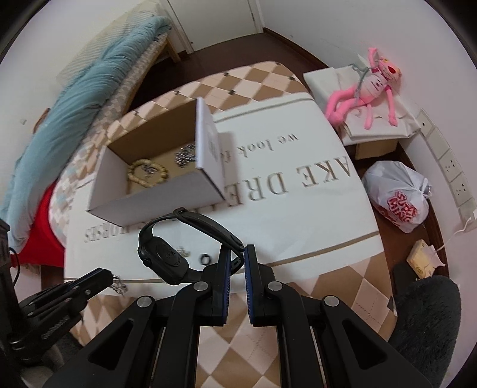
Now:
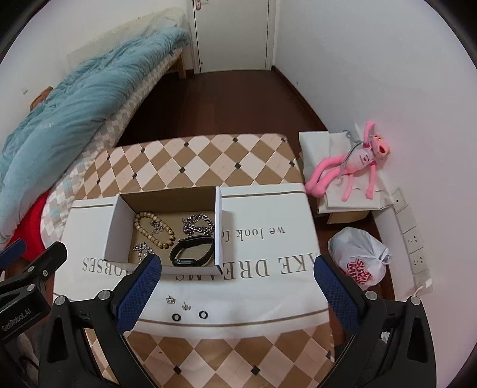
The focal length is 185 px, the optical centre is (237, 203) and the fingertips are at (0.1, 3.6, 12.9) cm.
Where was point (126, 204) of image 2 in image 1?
[116, 155]
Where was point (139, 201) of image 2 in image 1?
[128, 147]
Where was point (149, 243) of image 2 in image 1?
[140, 188]
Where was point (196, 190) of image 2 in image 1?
[178, 111]
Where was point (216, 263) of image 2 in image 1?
[199, 166]
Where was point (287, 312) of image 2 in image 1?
[322, 241]
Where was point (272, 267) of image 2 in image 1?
[290, 180]
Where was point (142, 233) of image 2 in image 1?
[134, 181]
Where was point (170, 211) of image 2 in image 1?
[162, 151]
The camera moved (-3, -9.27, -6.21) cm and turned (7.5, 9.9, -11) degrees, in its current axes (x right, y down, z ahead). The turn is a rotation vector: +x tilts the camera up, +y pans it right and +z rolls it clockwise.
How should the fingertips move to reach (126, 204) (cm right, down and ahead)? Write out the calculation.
In image 1: (116, 155)
Lens distortion: too large to triangulate
Estimated depth ≈ 29.3 cm
Right of the camera ≈ -20.1 cm
Down from the camera ≈ 0.3 cm
From the fingertips = (right, down, depth) - fingertips = (-20.1, 0.3, 29.3) - (0.1, 3.6, 12.9) = (-20.2, -3.3, 16.4) cm
Is that point where the fingertips would close? no
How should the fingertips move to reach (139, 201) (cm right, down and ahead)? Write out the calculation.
In image 1: (128, 147)
Lens distortion: too large to triangulate
Estimated depth ≈ 29.2 cm
Right of the camera ≈ -17.1 cm
Down from the camera ≈ -0.3 cm
From the fingertips = (right, down, depth) - fingertips = (-17.1, -0.3, 29.2) - (0.1, 3.6, 12.9) = (-17.2, -3.9, 16.3) cm
Is that point where the fingertips would close? no
